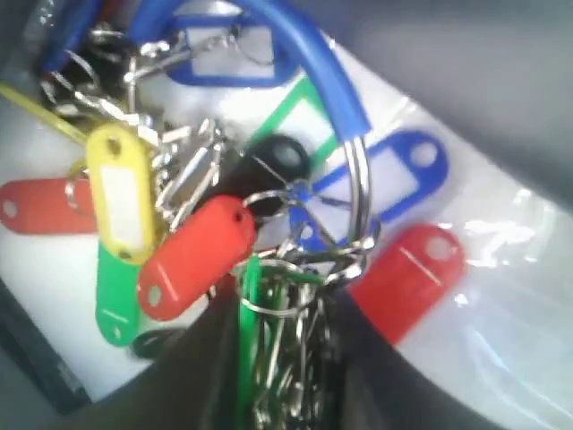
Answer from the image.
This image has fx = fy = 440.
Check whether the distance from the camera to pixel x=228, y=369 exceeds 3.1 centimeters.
yep
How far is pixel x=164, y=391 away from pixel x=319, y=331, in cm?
3.4 centimeters
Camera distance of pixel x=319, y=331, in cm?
8.9 centimeters
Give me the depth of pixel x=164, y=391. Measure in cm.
6.5 centimeters
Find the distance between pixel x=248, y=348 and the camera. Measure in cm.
8.4 centimeters
